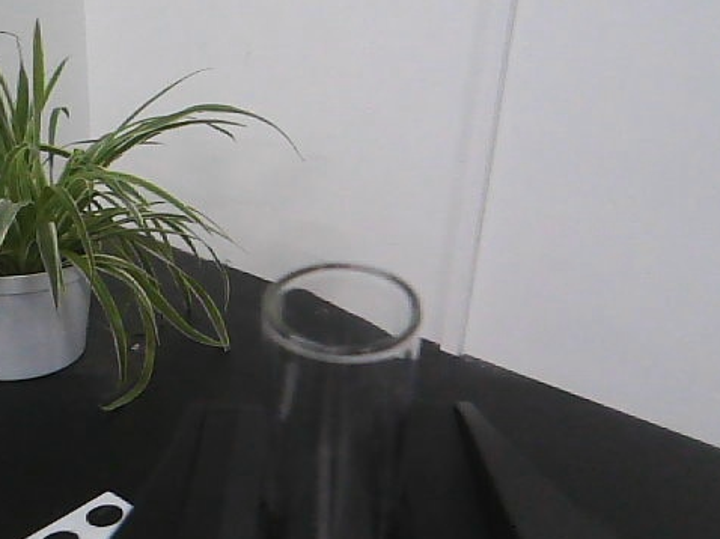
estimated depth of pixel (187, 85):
110.1 centimeters.
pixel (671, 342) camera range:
80.3 centimeters.
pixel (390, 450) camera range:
9.7 centimeters.
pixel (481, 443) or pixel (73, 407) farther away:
Pixel (73, 407).
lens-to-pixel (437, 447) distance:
9.9 centimeters.
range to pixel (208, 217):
113.9 centimeters.
